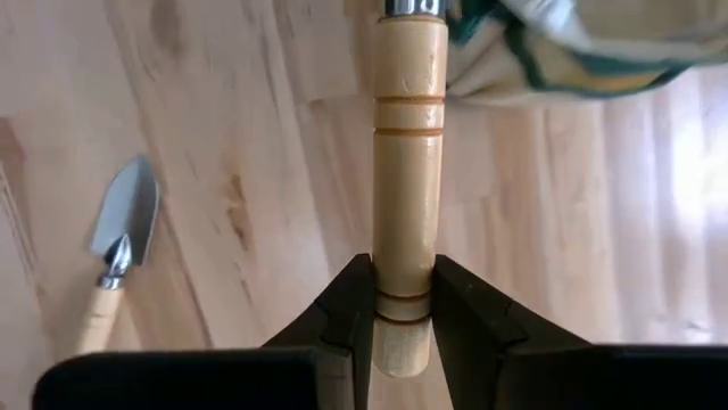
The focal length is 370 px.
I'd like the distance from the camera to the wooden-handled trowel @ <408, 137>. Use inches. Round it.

Approx. 3 inches.

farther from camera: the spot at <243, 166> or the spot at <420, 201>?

The spot at <243, 166>.

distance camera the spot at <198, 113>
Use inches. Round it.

Approx. 9 inches.

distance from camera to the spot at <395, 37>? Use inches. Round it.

Approx. 3 inches.

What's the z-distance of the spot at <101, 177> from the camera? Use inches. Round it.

Approx. 9 inches.

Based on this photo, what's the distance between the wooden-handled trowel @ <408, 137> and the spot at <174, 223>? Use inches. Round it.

Approx. 8 inches.

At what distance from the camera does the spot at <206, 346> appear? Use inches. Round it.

Approx. 10 inches.

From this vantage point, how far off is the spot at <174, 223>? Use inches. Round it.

Approx. 10 inches.

